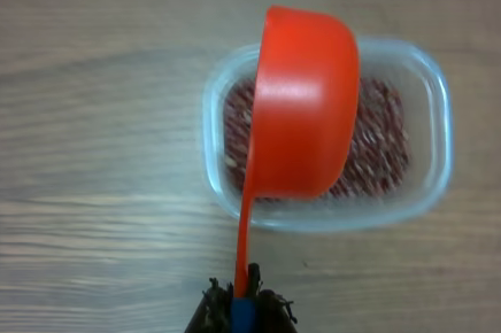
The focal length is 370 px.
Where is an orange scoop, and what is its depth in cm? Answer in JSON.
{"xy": [305, 105], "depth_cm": 10.3}
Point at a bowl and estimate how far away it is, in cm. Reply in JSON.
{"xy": [394, 62], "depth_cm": 24.6}
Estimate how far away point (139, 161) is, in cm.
30.1
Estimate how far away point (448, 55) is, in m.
0.313
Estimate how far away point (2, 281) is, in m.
0.297
